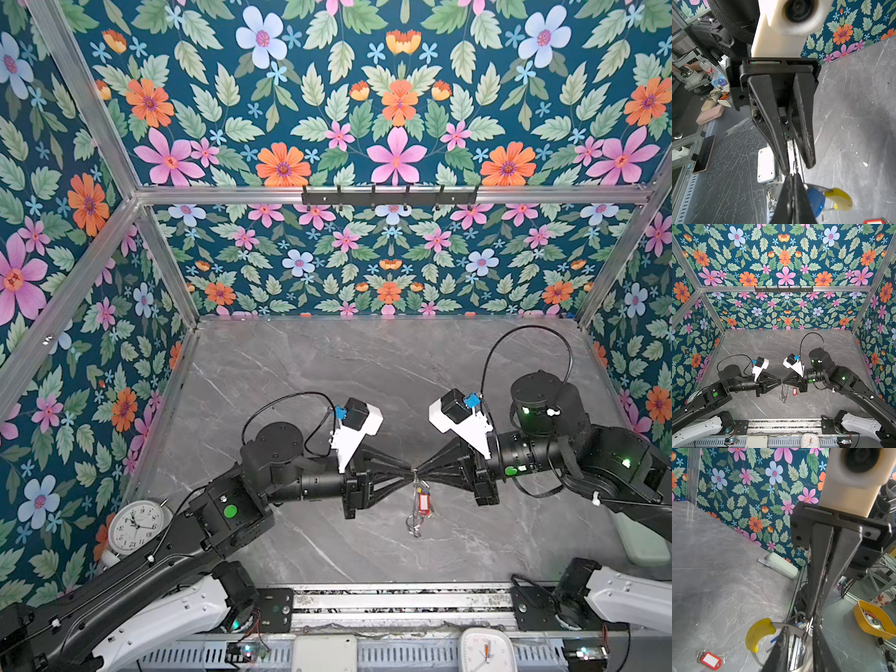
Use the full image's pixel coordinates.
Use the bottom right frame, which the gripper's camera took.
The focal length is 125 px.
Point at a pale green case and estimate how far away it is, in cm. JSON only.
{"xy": [783, 565], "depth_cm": 63.1}
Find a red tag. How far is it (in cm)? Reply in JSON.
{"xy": [710, 659], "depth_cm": 29.4}
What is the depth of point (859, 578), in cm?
15.6
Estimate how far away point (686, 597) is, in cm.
35.8
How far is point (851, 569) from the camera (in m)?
0.152
